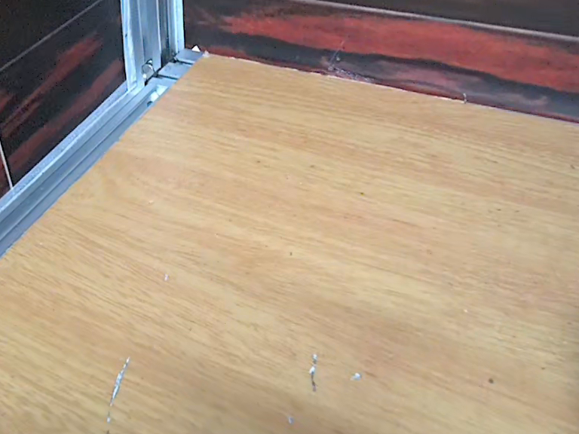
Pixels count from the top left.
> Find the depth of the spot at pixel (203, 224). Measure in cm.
28.8 centimeters
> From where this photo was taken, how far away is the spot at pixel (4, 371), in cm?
20.0 centimeters
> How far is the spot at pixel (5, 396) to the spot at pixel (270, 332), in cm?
12.2 centimeters
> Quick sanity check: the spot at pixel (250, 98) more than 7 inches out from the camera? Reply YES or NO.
YES
